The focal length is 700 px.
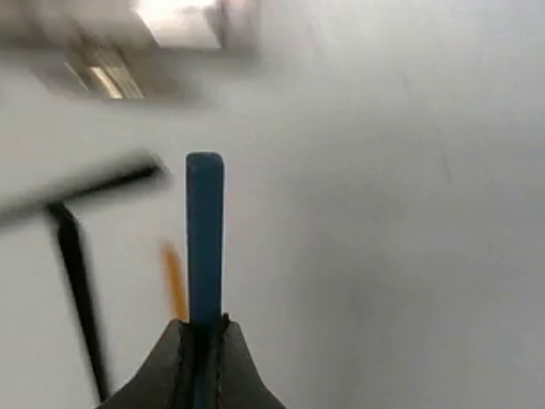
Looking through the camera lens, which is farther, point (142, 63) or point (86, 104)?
point (86, 104)

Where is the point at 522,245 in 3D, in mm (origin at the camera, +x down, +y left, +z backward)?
(14, -84, -239)

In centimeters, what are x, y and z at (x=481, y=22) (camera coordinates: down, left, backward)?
(-5.7, -6.5, -22.7)

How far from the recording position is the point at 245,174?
24.6 cm

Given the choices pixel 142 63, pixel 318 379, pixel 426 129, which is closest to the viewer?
pixel 142 63

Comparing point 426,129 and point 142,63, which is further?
point 426,129

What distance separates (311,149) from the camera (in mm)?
241

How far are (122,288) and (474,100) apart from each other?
140mm

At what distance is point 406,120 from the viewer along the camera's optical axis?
235 millimetres

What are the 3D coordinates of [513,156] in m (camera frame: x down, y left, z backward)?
(-0.015, -0.078, -0.233)

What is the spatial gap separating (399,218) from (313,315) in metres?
0.046

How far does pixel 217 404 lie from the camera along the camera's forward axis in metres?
0.094

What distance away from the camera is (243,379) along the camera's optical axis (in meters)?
0.105

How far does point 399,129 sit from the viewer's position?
9.30 inches

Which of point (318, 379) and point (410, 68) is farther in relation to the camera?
point (318, 379)

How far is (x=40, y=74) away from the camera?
24.7 centimetres

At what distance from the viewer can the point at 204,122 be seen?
0.799ft

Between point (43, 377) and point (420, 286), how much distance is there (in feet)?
0.496

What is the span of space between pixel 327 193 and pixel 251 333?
0.194 feet

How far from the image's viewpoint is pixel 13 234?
0.261m

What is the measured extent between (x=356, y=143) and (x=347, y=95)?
0.053 feet

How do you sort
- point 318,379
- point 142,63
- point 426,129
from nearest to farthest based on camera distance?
1. point 142,63
2. point 426,129
3. point 318,379

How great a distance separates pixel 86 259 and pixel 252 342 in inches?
2.73
